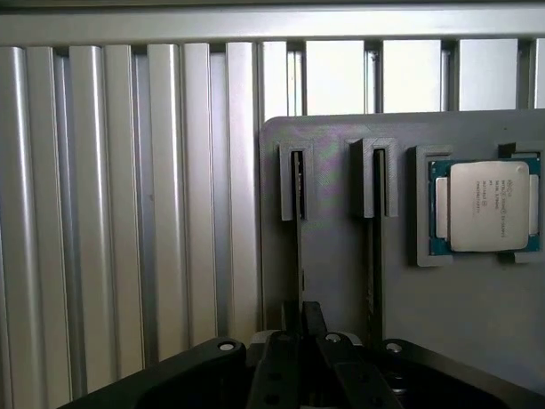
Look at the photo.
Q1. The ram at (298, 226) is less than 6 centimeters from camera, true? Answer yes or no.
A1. No.

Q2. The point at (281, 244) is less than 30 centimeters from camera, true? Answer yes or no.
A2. Yes.

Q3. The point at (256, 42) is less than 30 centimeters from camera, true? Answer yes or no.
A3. Yes.

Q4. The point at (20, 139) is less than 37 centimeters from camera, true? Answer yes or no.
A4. Yes.

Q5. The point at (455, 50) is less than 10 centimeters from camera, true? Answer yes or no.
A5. No.

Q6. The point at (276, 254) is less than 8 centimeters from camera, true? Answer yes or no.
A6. No.

